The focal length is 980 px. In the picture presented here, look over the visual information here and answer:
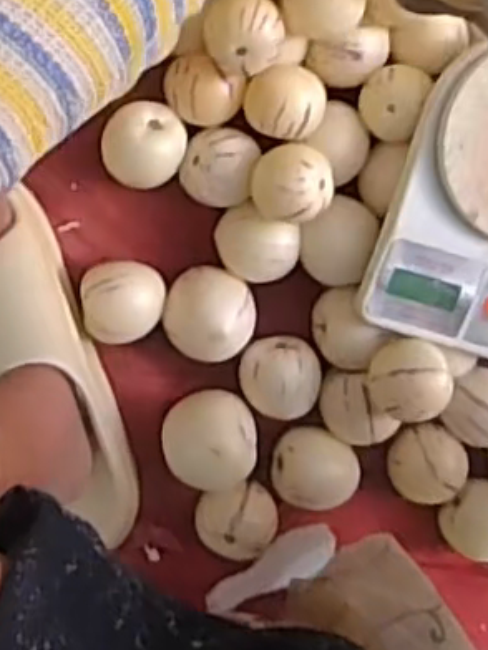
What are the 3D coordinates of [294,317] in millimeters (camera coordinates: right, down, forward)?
(37, -7, 735)

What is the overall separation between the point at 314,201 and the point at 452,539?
0.961ft

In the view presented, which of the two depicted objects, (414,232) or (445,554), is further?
(445,554)

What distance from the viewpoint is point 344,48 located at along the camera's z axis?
66.6 cm

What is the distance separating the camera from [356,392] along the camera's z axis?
2.355 feet

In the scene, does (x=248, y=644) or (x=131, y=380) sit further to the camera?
(x=131, y=380)

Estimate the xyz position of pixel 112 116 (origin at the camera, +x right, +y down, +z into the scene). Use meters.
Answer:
(-0.093, -0.147, 0.673)

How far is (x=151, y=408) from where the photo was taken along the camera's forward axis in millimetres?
736

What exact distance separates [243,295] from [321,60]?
0.575 ft

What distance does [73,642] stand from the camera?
0.393m

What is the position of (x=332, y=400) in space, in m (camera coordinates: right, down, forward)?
(0.063, 0.053, 0.734)

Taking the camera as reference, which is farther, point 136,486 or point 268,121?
point 136,486

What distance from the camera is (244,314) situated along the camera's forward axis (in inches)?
27.54

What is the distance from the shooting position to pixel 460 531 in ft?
2.539

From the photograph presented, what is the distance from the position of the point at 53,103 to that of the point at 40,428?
47.3 cm

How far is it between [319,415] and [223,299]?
12.0 cm

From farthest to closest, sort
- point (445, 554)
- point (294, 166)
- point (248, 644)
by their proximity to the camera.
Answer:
point (445, 554) → point (294, 166) → point (248, 644)

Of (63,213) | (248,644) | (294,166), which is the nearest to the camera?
(248,644)

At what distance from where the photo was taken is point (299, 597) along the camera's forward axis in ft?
2.187

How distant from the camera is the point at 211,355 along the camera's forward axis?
0.693m

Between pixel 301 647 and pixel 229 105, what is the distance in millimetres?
349

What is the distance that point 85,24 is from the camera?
0.160 m

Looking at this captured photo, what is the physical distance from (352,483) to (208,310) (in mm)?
176
